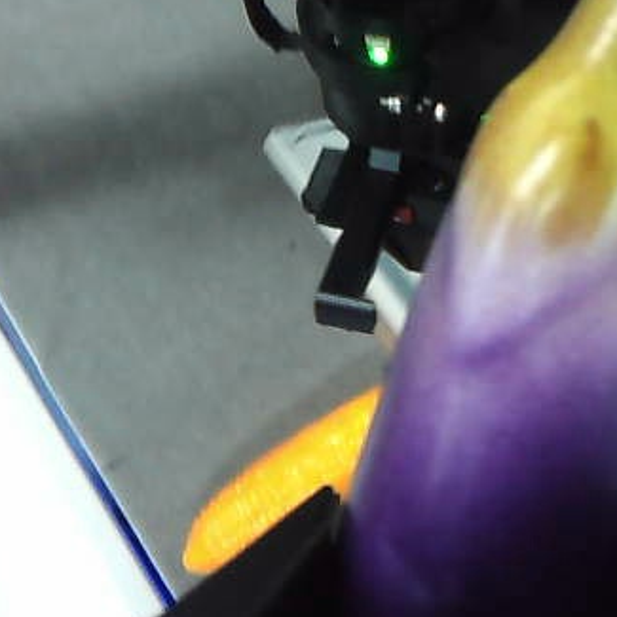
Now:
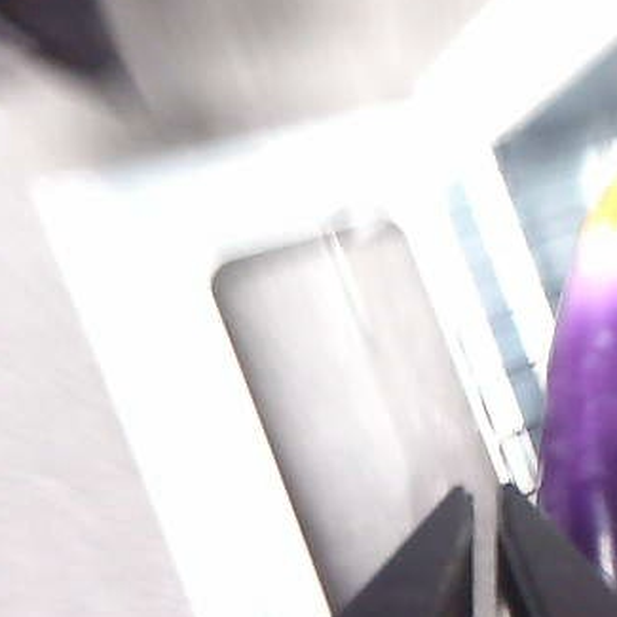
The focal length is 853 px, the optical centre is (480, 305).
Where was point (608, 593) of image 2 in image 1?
on the gripper
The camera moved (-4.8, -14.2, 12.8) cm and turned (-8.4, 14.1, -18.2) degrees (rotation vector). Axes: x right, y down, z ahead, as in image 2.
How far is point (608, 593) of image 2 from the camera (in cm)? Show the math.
Same point in image 1: it moves with the camera, so can't triangulate
Depth by eye ≈ 8.8 cm
